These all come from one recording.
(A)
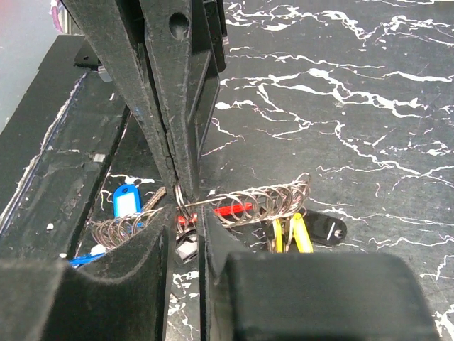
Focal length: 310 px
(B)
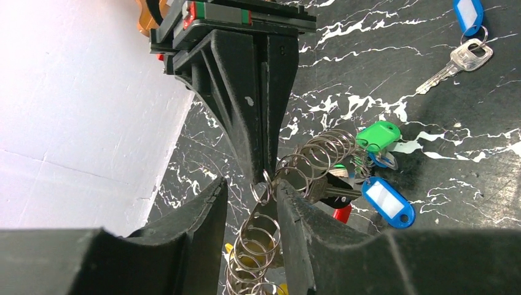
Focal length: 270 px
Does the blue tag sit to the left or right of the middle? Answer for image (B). right
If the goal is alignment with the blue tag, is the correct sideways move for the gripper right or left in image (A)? left
